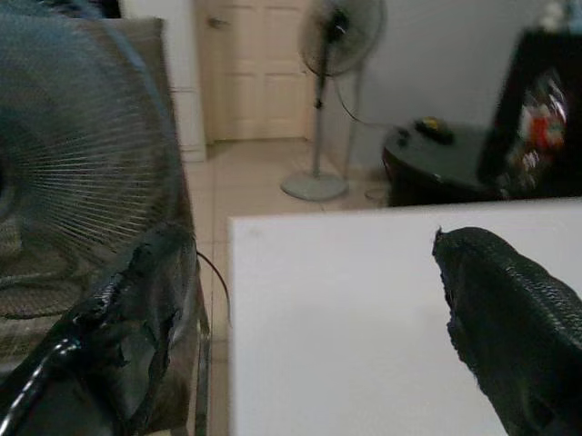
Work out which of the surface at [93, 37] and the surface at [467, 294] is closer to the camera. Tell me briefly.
Looks like the surface at [467, 294].

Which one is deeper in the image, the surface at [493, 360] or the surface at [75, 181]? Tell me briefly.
Probably the surface at [75, 181].

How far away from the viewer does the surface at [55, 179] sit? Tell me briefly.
I'd say 42.8 centimeters.

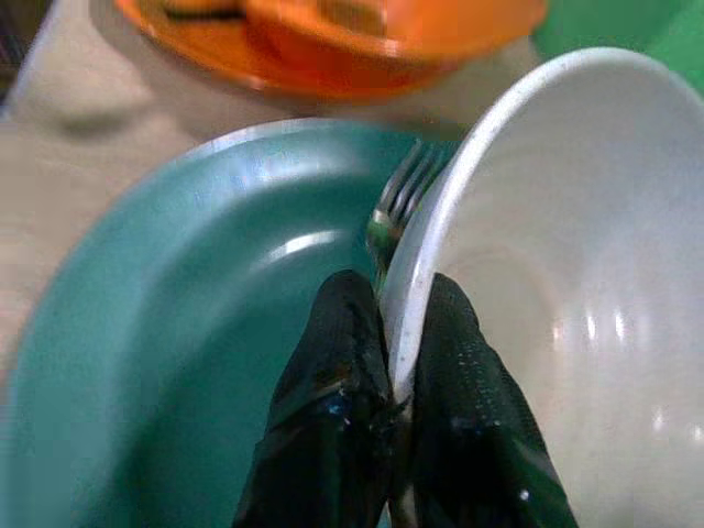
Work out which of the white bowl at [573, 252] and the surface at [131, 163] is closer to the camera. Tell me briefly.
Looks like the white bowl at [573, 252].

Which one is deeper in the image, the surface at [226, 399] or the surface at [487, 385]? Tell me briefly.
Probably the surface at [226, 399].

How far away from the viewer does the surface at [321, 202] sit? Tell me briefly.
I'd say 17.4 centimeters.

